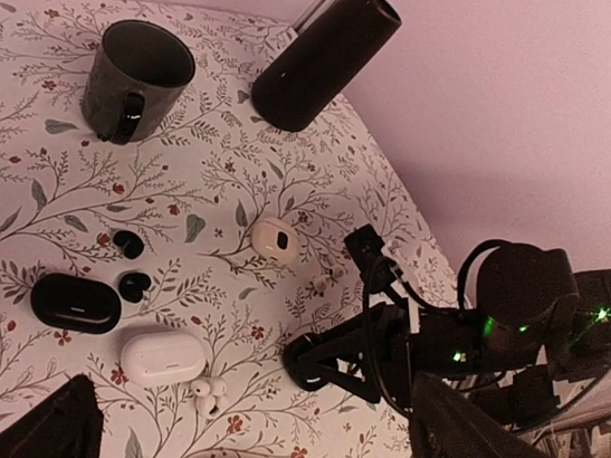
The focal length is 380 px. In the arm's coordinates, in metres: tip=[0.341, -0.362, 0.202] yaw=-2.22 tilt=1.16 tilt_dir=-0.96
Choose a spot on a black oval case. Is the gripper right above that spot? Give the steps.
Black oval case: at (67, 302)
Where the gripper would land: (96, 415)
Offset right in the picture: about -0.037 m
Offset up in the picture: about 0.071 m
Picture right, in the arm's axes = (cos(yaw), sin(yaw)) = (cos(-2.22), sin(-2.22)) = (-0.605, -0.797)
Picture up, in the arm's axes = (-sin(yaw), cos(yaw)) = (0.797, -0.605)
Move = offset right * picture right + offset up * picture up = -0.037 * (-0.605, -0.797) + 0.071 * (0.797, -0.605) = (0.079, -0.013) m
Goal = tip + move = (0.341, -0.362) + (0.079, -0.013) = (0.420, -0.375) m
Distance to move = sqrt(0.079^2 + (-0.013)^2) = 0.080 m
Lined up (within 0.02 m)? 0.080 >= 0.02, so no
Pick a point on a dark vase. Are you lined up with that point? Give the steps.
Dark vase: at (315, 67)
Where the gripper would land: (96, 415)
Offset right in the picture: about 0.145 m
Offset up in the picture: about 0.374 m
Picture right, in the arm's axes = (cos(yaw), sin(yaw)) = (cos(-2.22), sin(-2.22)) = (-0.605, -0.797)
Picture up, in the arm's axes = (-sin(yaw), cos(yaw)) = (0.797, -0.605)
Move = offset right * picture right + offset up * picture up = 0.145 * (-0.605, -0.797) + 0.374 * (0.797, -0.605) = (0.210, -0.342) m
Goal = tip + move = (0.341, -0.362) + (0.210, -0.342) = (0.551, -0.704) m
Distance to move = sqrt(0.210^2 + (-0.342)^2) = 0.401 m
Lined up (within 0.02 m)? 0.401 >= 0.02, so no
